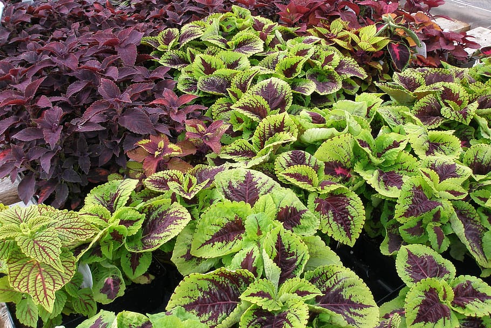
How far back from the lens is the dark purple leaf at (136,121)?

From the viewpoint of this photo, the dark purple leaf at (136,121) is 94.8 centimeters away.

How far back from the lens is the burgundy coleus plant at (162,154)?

From the viewpoint of this photo, the burgundy coleus plant at (162,154) is 89.8 centimeters away.

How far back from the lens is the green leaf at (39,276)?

From the viewpoint of this photo, the green leaf at (39,276) is 67.6 centimeters away.

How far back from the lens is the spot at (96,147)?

From the viewpoint of this photo, the spot at (96,147) is 97.9 centimeters away.

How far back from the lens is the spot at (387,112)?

From the viewpoint of this photo, the spot at (387,112) is 95.3 centimeters away.

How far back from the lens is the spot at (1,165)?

From the viewpoint of this photo, the spot at (1,165) is 92.7 centimeters away.

